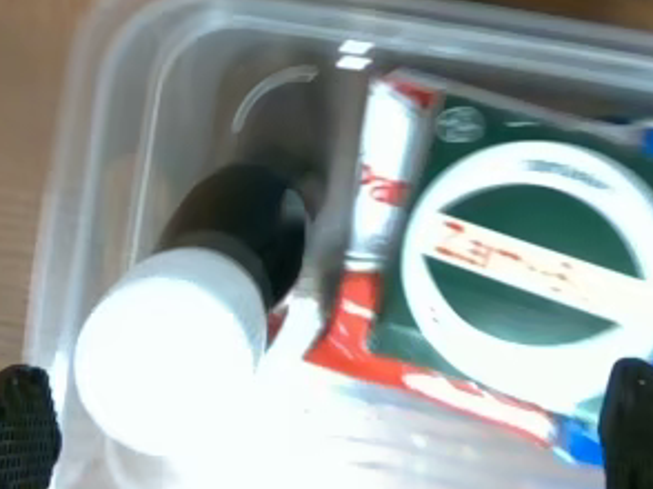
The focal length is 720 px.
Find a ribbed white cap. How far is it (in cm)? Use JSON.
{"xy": [174, 332], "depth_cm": 11.9}
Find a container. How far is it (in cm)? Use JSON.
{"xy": [360, 467], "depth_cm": 23.8}
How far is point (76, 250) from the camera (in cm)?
23.5
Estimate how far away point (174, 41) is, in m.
0.226
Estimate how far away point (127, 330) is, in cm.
11.9
